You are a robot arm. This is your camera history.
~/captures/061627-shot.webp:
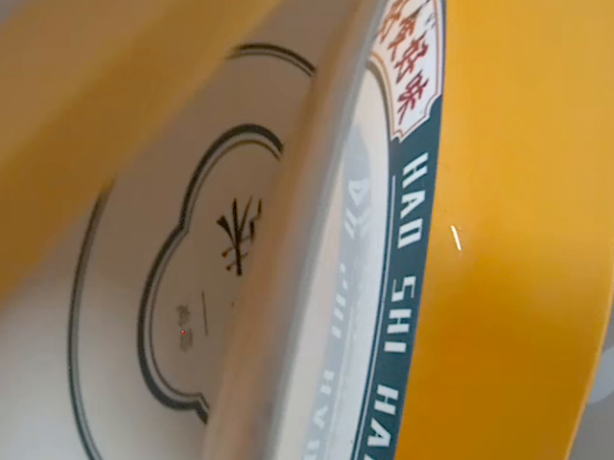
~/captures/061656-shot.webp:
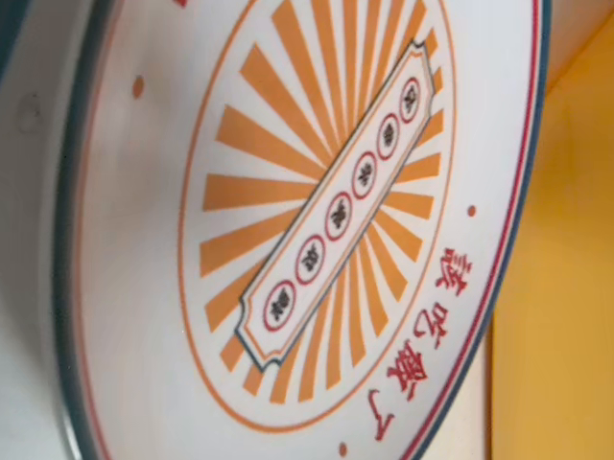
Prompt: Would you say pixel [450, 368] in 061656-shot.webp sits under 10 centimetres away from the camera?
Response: no

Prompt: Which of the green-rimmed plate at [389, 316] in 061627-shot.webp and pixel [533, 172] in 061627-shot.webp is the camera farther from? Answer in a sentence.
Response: Of the green-rimmed plate at [389, 316] in 061627-shot.webp and pixel [533, 172] in 061627-shot.webp, the one with the larger depth is pixel [533, 172] in 061627-shot.webp.

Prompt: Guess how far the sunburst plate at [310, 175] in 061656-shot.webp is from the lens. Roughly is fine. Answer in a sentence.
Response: The z-distance from the camera to the sunburst plate at [310, 175] in 061656-shot.webp is 15 centimetres.

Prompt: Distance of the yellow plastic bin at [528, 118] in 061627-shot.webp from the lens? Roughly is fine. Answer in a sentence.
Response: Seen from the camera, the yellow plastic bin at [528, 118] in 061627-shot.webp lies at a depth of 26 centimetres.

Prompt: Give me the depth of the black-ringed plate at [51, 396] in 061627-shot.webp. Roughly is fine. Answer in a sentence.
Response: From the lens, the black-ringed plate at [51, 396] in 061627-shot.webp is about 13 centimetres away.

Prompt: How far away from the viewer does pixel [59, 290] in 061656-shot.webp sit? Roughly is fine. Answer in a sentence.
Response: From where the picture was taken, pixel [59, 290] in 061656-shot.webp is about 8 centimetres away.

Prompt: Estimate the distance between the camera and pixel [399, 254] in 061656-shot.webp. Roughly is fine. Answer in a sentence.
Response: The distance from the camera to pixel [399, 254] in 061656-shot.webp is 19 centimetres.

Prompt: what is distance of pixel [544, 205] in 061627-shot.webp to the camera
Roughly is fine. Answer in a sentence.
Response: As far as I can tell, pixel [544, 205] in 061627-shot.webp is 28 centimetres from the camera.

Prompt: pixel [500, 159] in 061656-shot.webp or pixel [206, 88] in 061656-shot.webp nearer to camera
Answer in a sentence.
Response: Looking at pixel [500, 159] in 061656-shot.webp and pixel [206, 88] in 061656-shot.webp, what sits nearer the lens is pixel [206, 88] in 061656-shot.webp.

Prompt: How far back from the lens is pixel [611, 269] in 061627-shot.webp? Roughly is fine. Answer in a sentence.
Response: The image puts pixel [611, 269] in 061627-shot.webp at a depth of 29 centimetres.

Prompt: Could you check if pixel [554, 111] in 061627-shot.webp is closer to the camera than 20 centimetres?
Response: no

